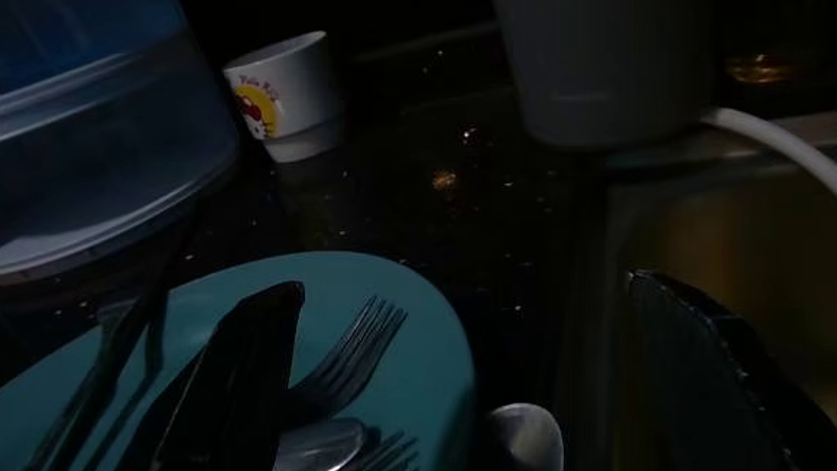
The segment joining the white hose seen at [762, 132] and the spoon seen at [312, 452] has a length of 28.2 centimetres.
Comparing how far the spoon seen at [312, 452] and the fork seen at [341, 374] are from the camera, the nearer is the spoon.
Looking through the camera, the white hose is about 31.1 centimetres away.
